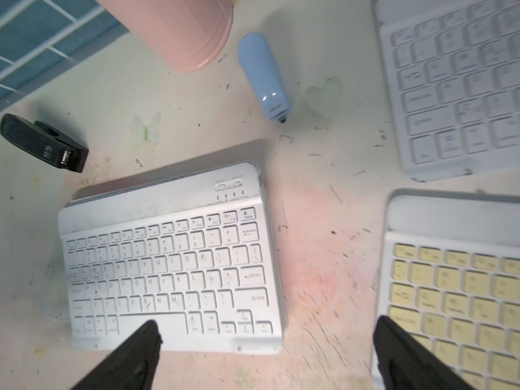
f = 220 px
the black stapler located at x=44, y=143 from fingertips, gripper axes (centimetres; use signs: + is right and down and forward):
-25.5, -3.1, +19.2
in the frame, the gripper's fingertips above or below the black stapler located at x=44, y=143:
below
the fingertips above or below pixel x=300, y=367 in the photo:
above
